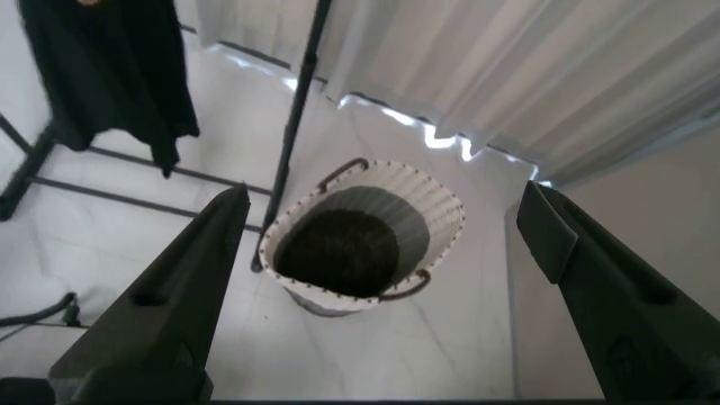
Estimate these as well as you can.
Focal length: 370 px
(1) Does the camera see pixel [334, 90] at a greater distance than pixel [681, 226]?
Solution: Yep
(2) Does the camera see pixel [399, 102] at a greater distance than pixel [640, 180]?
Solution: Yep
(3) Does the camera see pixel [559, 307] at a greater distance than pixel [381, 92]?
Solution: Nope
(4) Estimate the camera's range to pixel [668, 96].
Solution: About 1.20 m.
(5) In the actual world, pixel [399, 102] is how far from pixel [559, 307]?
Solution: It comes to 0.98 m.
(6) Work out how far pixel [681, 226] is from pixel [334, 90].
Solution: That's roughly 1.19 m.
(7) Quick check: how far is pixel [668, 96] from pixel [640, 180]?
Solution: It's about 0.36 m.
